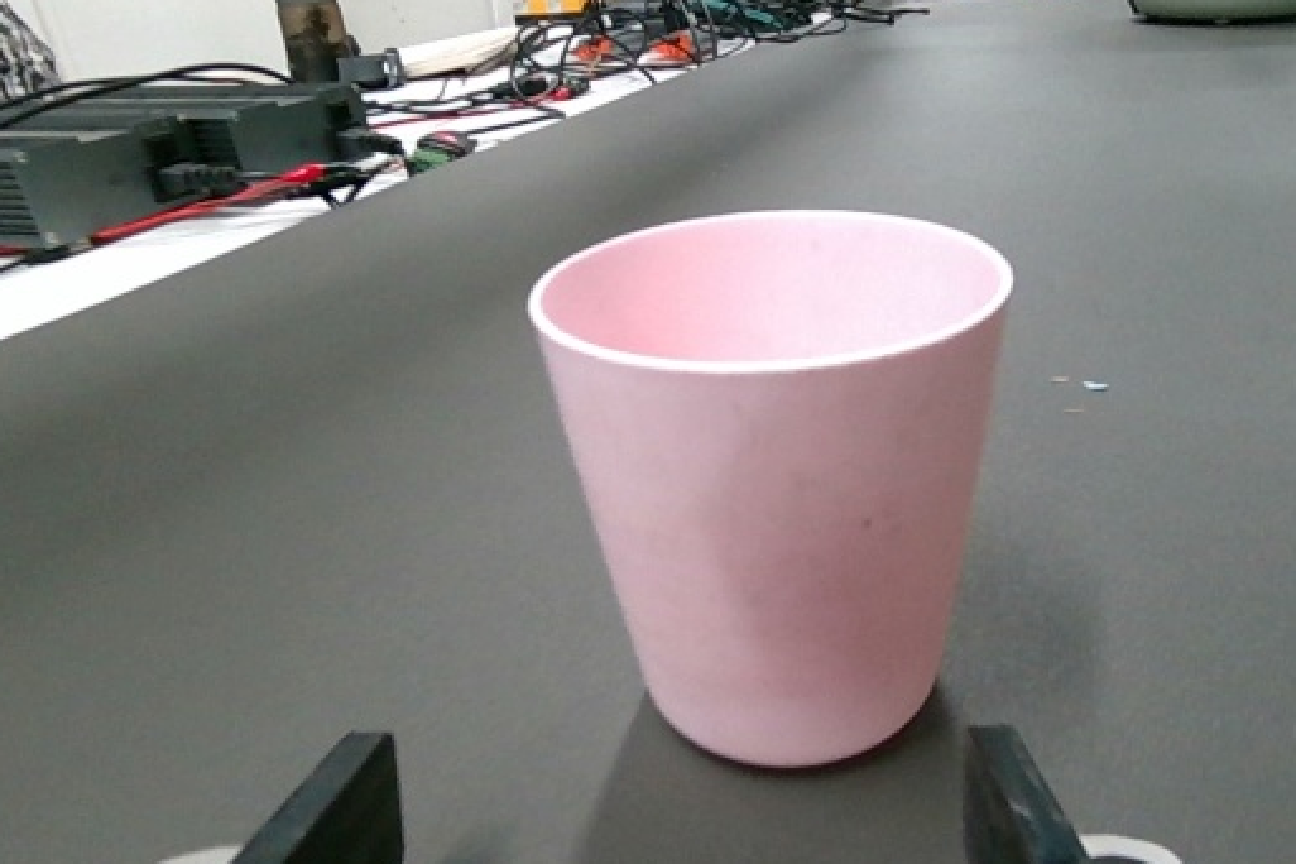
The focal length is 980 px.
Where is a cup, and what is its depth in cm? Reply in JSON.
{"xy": [771, 377], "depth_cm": 12.4}
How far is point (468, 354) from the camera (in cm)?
35.6
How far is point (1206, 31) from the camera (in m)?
1.086
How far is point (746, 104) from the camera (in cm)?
82.0
